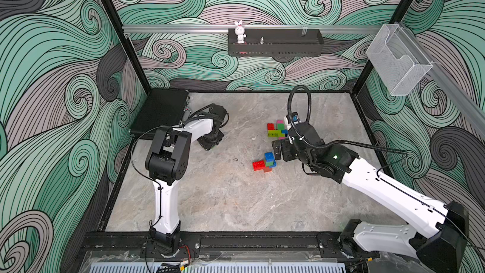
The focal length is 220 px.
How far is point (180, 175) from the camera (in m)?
0.559
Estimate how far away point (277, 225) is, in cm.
79.6
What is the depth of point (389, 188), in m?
0.451
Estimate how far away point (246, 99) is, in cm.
120.4
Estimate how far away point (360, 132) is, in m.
1.061
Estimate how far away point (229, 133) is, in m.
1.061
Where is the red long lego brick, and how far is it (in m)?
(259, 165), 0.886 m
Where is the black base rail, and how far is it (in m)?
(302, 244), 0.764 m
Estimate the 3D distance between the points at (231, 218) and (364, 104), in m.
0.919
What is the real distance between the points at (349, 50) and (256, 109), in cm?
54.8
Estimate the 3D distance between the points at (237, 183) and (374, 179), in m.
0.547
